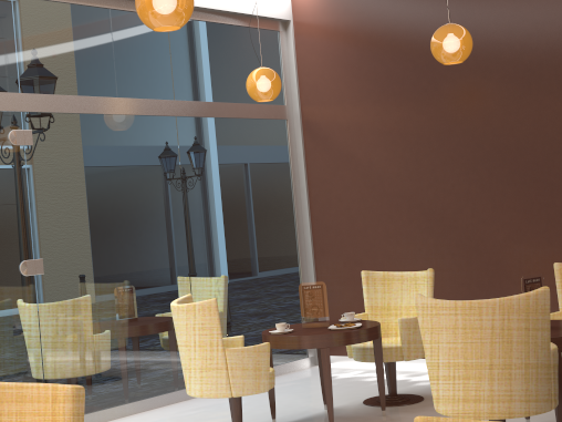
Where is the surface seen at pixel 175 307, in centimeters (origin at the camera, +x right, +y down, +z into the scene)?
(-72, 65, 665)

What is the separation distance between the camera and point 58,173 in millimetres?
7697

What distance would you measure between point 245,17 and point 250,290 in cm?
265

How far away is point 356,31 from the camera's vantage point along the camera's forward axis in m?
9.45

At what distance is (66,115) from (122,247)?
119 cm

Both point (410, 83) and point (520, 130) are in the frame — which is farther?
point (410, 83)

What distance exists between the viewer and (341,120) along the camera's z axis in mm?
9629

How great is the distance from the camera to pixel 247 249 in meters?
9.31

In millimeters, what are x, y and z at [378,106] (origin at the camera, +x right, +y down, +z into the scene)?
(925, -986, 9333)

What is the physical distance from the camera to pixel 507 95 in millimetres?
8408

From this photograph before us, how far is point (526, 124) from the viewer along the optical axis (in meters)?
8.29

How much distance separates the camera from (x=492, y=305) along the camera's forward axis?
16.8 feet

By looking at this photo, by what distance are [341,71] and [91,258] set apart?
10.6ft

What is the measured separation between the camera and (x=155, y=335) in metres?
8.35

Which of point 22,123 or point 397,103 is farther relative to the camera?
point 397,103

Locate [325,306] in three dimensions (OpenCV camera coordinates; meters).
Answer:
(0.33, 0.70, 7.26)

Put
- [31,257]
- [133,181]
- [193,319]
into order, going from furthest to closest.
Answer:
[133,181] → [31,257] → [193,319]

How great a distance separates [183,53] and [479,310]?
460 centimetres

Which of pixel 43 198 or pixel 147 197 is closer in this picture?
pixel 43 198

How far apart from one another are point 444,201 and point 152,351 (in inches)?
115

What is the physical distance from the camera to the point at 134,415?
316 inches

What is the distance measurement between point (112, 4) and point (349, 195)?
296cm

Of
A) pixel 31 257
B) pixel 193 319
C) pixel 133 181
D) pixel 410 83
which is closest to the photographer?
pixel 193 319
